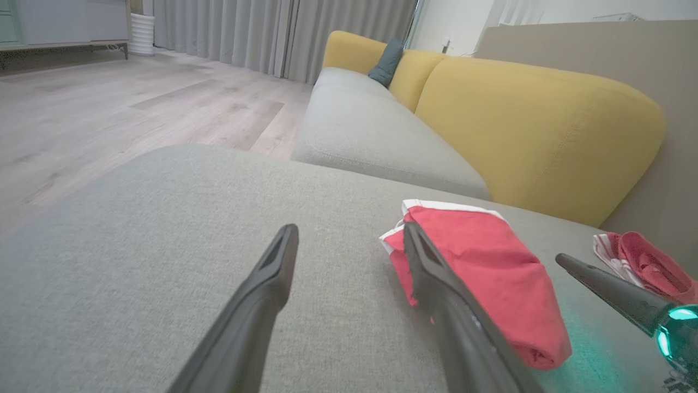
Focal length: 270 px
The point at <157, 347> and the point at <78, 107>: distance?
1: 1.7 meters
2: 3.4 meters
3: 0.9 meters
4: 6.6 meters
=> 1: 1.7 meters
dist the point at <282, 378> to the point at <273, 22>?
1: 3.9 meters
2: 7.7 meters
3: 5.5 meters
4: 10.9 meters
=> 1: 3.9 meters
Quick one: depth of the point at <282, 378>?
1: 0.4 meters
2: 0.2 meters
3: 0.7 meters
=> 2: 0.2 meters
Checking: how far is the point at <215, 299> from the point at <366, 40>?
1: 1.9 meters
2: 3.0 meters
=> 2: 3.0 meters
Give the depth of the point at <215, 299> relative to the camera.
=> 0.2 meters
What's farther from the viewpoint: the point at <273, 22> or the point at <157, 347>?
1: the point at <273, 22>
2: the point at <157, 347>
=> 1: the point at <273, 22>
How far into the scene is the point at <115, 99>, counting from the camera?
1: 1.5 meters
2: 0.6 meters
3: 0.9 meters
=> 1: 1.5 meters
